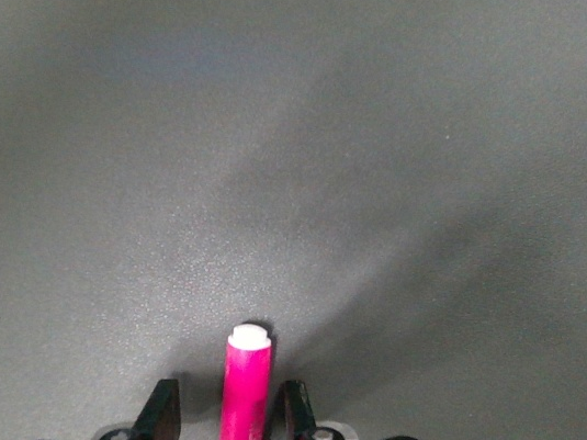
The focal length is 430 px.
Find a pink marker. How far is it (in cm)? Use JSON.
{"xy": [248, 351], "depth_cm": 14.1}
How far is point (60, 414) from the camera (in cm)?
16.2
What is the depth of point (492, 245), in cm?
14.0
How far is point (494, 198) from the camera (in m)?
0.139
